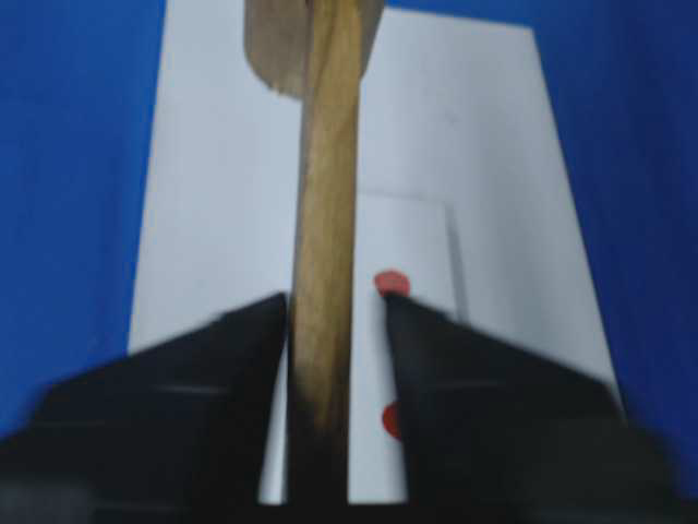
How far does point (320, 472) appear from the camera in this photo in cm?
12.1

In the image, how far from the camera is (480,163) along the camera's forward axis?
15.25 inches

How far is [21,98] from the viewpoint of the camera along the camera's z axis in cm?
35.0

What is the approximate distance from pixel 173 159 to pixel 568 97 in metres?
0.24

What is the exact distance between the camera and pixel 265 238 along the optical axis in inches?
13.21

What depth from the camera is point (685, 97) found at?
444 millimetres

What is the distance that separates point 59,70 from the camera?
36.2 centimetres

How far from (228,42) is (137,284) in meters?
0.15

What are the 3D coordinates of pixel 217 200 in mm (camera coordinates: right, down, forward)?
(-61, -34, 340)

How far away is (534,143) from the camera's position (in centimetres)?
40.4

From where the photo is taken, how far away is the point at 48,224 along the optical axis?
32.2 cm

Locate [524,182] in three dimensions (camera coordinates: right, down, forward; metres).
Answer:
(0.098, -0.049, 0.388)

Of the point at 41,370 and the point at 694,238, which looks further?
the point at 694,238

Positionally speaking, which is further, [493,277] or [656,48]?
[656,48]

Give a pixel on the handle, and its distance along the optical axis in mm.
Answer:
(324, 218), 132 mm

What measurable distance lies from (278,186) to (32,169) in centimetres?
11.6

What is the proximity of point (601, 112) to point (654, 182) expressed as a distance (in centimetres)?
5.4

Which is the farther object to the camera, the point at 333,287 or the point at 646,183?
the point at 646,183
